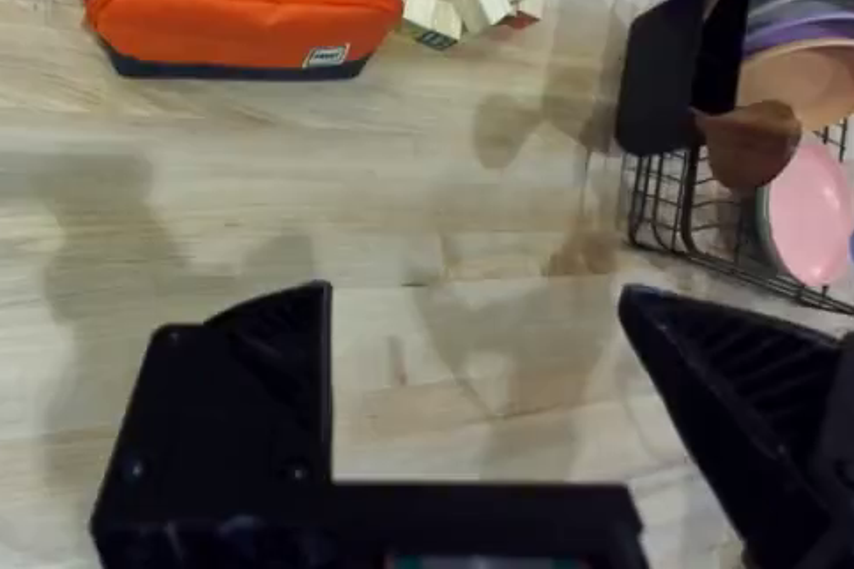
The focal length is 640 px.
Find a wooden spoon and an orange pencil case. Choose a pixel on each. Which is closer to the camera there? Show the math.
Wooden spoon: pixel (752, 135), depth ~ 47.7 cm
Orange pencil case: pixel (193, 20), depth ~ 42.6 cm
Depths: 42.6 < 47.7
Closer: orange pencil case
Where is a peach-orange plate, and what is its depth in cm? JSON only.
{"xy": [826, 75], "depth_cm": 67.9}
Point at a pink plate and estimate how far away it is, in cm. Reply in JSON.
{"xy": [807, 197], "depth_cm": 80.2}
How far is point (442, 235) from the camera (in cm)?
60.2
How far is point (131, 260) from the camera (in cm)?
48.2
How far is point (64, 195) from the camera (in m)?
0.464
